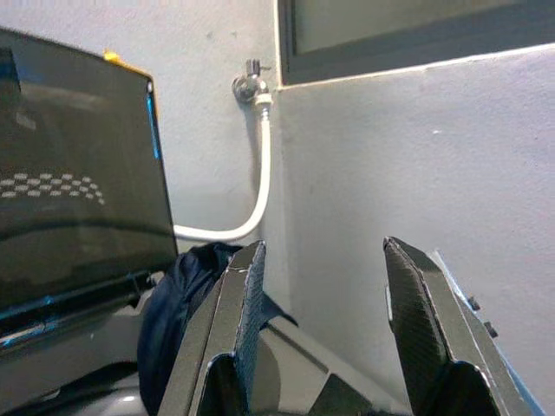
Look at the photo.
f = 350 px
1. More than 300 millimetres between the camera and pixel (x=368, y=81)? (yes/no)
yes
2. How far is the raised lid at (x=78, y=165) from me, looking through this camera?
403 millimetres
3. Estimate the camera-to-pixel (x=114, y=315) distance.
422 millimetres
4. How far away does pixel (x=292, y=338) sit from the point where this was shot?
343 millimetres
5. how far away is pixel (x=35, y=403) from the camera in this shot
397 millimetres
